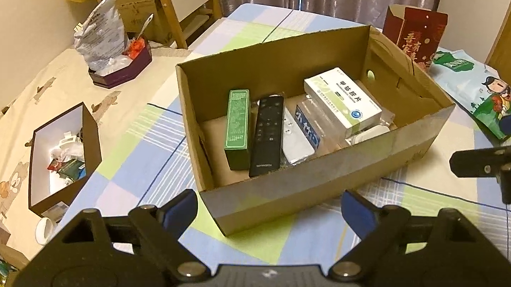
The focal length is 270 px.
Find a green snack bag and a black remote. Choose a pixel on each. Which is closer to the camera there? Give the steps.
Green snack bag: pixel (481, 91), depth ≈ 41.6 cm
Black remote: pixel (267, 135), depth ≈ 37.2 cm
Depths: 37.2 < 41.6
Closer to the camera: black remote
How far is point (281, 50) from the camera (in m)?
0.400
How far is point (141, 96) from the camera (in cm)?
90.3
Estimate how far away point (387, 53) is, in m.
0.391
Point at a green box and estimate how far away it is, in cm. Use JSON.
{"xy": [239, 130], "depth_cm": 36.6}
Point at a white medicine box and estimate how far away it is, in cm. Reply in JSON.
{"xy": [343, 101], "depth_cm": 39.9}
